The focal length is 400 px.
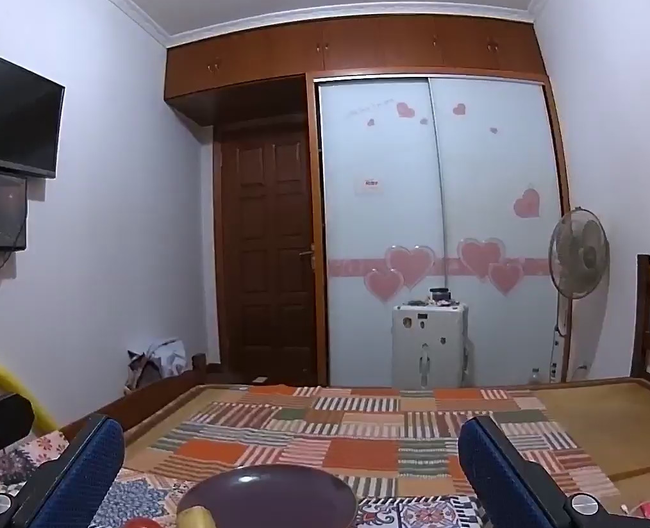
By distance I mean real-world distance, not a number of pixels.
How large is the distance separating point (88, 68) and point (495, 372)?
2829mm

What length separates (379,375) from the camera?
225.6 centimetres

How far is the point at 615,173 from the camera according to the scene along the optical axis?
4.961 ft

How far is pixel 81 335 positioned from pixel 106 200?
729 mm

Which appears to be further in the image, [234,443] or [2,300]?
[2,300]

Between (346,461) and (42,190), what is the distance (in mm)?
1593

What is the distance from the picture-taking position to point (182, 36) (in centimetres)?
241.1

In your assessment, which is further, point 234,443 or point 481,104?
point 481,104

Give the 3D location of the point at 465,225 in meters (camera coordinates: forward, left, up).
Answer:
(2.199, -0.810, 0.233)

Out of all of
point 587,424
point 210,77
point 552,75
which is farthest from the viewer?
point 210,77

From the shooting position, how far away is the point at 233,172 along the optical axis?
3057 mm

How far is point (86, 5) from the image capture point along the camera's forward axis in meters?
1.52

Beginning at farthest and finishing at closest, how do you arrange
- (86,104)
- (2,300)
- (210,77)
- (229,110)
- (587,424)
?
(229,110) → (210,77) → (86,104) → (2,300) → (587,424)

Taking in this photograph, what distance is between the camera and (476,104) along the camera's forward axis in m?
2.19

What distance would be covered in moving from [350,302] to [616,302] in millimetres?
1497

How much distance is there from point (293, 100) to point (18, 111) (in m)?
1.92

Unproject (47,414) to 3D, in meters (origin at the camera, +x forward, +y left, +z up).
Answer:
(1.264, 1.150, -0.598)

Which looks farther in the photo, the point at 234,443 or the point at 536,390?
the point at 536,390

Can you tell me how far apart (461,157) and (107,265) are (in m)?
2.07

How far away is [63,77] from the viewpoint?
4.788 feet

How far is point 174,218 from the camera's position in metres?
2.62

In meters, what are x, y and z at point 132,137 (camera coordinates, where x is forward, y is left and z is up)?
(2.093, 1.123, 0.789)

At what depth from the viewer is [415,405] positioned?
1.25 meters
